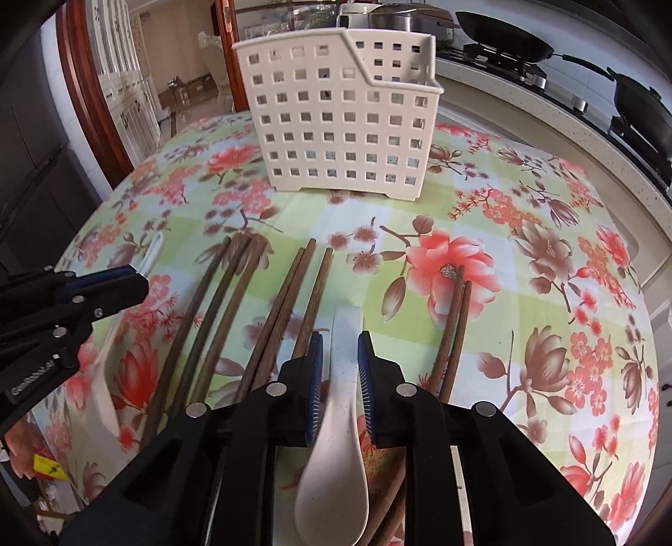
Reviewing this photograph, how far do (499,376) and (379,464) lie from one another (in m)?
0.090

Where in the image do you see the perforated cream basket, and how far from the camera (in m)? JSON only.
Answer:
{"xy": [336, 118], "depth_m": 0.169}

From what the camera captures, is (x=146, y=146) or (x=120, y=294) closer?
(x=120, y=294)

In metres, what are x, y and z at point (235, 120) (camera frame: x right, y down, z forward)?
(-0.192, -0.293, 0.393)

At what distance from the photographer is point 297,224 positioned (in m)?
0.213

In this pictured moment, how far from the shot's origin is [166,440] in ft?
0.164

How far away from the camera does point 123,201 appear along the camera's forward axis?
0.277 meters

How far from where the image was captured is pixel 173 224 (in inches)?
8.98

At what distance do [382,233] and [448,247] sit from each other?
0.178 ft

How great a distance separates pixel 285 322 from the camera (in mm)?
160

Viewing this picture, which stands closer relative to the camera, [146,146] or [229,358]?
[229,358]

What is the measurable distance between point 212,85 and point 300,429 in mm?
5954

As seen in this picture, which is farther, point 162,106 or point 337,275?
point 162,106

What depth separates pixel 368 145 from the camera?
184 millimetres

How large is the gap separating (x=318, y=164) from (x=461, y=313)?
0.542 feet

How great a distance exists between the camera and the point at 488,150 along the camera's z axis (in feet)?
0.972

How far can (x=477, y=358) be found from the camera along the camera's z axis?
5.54 inches

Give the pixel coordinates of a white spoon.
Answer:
(336, 462)

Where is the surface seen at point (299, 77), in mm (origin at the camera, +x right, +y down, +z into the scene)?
(-27, -143, 144)
